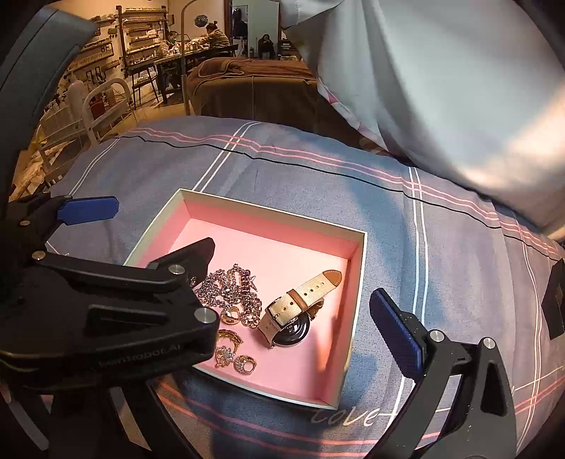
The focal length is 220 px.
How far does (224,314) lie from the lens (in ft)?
0.597

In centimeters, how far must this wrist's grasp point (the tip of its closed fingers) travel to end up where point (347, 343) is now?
6.3

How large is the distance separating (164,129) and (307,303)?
1.467 feet

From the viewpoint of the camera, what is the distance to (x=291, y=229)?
211 mm

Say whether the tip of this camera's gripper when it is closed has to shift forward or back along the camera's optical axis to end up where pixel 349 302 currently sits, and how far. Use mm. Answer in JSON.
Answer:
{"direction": "forward", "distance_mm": 41}

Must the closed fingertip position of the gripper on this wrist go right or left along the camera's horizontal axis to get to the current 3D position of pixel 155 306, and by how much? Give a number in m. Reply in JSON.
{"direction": "left", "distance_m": 0.043}

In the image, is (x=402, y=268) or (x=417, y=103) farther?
(x=417, y=103)

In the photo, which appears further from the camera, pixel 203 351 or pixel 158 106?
pixel 158 106

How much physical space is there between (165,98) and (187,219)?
11.113ft

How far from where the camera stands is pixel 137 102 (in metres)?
2.629

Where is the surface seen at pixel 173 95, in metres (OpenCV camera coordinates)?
(-1.711, -2.081, 2.628)

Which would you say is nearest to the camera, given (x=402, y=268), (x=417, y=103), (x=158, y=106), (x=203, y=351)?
(x=203, y=351)

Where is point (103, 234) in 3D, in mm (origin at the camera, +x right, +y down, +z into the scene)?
(-250, 9, 228)

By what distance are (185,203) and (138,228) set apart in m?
0.082

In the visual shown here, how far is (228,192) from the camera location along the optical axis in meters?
0.281

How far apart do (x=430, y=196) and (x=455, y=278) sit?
137 millimetres

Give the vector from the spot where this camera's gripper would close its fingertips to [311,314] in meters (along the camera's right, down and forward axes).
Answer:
(0.024, 0.039, 0.049)

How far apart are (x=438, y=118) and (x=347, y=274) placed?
31.7 cm

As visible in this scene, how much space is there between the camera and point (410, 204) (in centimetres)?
27.3

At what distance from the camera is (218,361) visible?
0.505 feet

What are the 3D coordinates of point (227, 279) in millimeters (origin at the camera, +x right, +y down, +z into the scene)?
(-53, 51, 205)

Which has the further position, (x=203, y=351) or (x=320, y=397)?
(x=320, y=397)

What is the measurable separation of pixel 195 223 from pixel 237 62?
111.0cm

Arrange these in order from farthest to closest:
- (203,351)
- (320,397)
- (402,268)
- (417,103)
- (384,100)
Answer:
(384,100)
(417,103)
(402,268)
(320,397)
(203,351)

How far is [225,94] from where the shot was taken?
2.892ft

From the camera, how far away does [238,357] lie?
0.512 feet

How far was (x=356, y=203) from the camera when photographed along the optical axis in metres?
0.266
